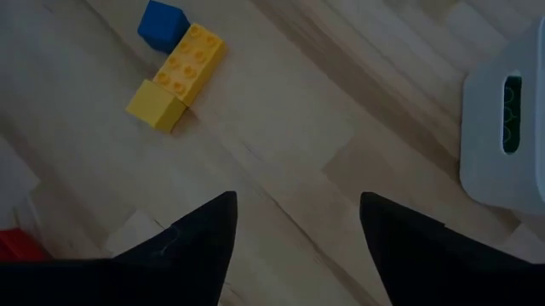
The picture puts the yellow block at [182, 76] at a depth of 9.0 inches.
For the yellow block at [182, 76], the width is 1.4 inches.
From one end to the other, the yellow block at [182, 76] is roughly 2.4 inches.
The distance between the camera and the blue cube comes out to 8.9 inches.
